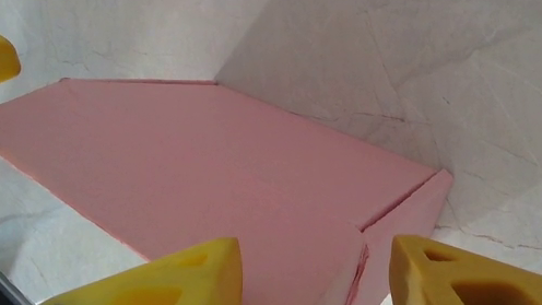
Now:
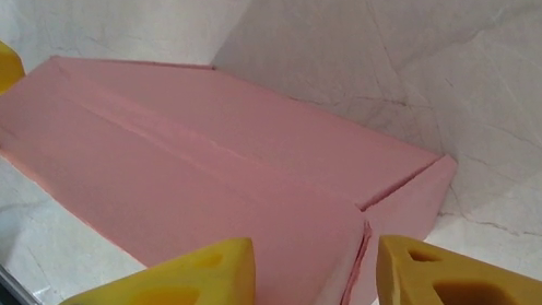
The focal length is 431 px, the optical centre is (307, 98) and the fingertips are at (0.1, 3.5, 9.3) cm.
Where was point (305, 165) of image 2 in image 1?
[305, 181]
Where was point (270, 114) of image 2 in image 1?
[272, 130]
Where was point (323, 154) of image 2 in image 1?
[323, 170]
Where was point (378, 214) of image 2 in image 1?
[376, 234]
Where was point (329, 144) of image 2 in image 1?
[329, 160]
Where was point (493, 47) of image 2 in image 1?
[487, 66]
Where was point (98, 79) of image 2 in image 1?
[107, 97]
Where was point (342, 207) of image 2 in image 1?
[342, 226]
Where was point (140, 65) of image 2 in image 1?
[147, 83]
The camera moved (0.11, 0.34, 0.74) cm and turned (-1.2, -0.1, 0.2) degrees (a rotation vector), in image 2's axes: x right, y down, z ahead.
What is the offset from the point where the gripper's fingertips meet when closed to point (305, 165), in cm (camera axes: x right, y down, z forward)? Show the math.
Same point in image 1: (305, 181)
Lens distortion: small
With the camera's turn undone = (305, 181) rotated by (1.2, 0.1, -0.2) degrees = (306, 172)
Parallax in y = 172 − 165 = 7 px, too small to triangulate
Estimated depth ≈ 13.7 cm
Right of the camera = (x − centre x) × depth ÷ focal length = (305 − 307) × 13.7 ÷ 431 = -0.1 cm
Down from the camera = (y − centre y) × depth ÷ focal length = (165 − 98) × 13.7 ÷ 431 = 2.1 cm
Offset = (right, down, depth) − fingertips = (-0.1, 2.1, 13.7) − (0.1, 3.5, 9.3) = (-0.2, -1.4, 4.4) cm
Between the fingers? no
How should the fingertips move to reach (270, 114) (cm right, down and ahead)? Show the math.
Same point in image 1: (272, 130)
Lens distortion: small
With the camera's turn undone = (272, 130) rotated by (1.2, 0.1, -0.2) degrees = (273, 121)
Parallax in y = 121 − 114 = 7 px, too small to triangulate
Estimated depth ≈ 19.0 cm
Right of the camera = (x − centre x) × depth ÷ focal length = (270 − 307) × 19.0 ÷ 431 = -1.6 cm
Down from the camera = (y − centre y) × depth ÷ focal length = (114 − 98) × 19.0 ÷ 431 = 0.7 cm
Offset = (right, down, depth) − fingertips = (-1.6, 0.7, 19.0) − (0.1, 3.5, 9.3) = (-1.7, -2.8, 9.7) cm
Between the fingers? no
